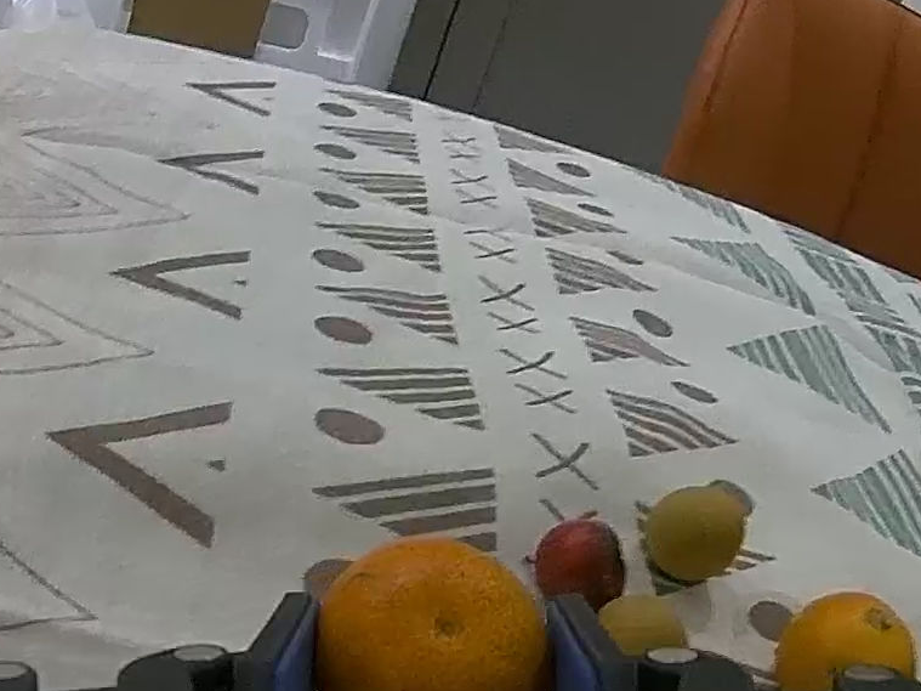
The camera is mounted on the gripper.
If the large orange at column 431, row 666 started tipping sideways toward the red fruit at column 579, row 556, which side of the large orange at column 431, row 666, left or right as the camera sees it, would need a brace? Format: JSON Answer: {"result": "right"}
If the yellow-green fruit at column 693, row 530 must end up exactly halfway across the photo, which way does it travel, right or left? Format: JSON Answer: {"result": "left"}
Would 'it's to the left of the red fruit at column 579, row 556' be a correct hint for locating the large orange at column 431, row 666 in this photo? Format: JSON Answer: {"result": "yes"}
